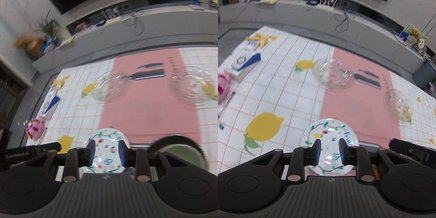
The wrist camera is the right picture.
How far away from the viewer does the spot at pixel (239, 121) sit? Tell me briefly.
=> 27 cm.
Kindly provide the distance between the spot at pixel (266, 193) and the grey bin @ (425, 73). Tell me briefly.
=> That's roughly 191 cm.
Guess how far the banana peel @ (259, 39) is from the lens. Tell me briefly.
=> 40 cm from the camera.
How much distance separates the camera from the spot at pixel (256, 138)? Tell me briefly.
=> About 26 cm.
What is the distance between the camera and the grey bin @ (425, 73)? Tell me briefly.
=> Its depth is about 127 cm.
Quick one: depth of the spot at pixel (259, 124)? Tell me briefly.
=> About 28 cm.
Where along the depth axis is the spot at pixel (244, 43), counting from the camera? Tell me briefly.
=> Roughly 39 cm from the viewpoint.
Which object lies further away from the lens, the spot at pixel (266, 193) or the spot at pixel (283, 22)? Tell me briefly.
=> Probably the spot at pixel (283, 22).
